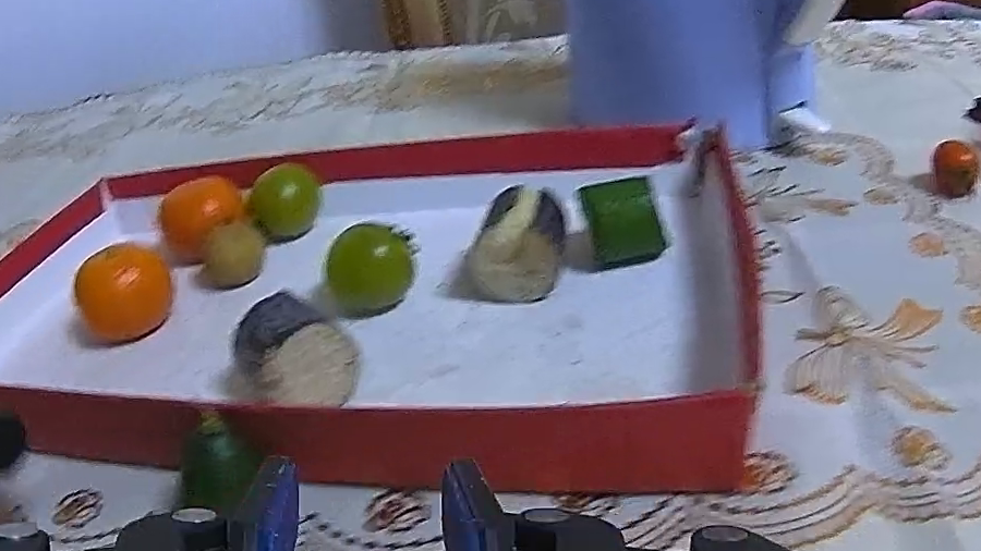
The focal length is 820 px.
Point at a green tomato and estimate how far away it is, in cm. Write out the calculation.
Location: (370, 261)
Endpoints: (370, 222), (370, 313)
Span in the image = 313 − 222 = 91 px
Physical span ≈ 3.4 cm
Depth = focal length × physical span ÷ span in the image = 820 × 3.4 ÷ 91 = 30.6 cm
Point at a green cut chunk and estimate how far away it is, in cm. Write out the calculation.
Location: (625, 222)
Endpoints: (613, 181), (634, 263)
Span in the image = √((634 − 613)² + (263 − 181)²) = 85 px
Physical span ≈ 3.3 cm
Depth = focal length × physical span ÷ span in the image = 820 × 3.3 ÷ 85 = 31.8 cm
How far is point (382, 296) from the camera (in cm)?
30.9
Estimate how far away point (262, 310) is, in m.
0.268
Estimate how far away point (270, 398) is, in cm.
25.8
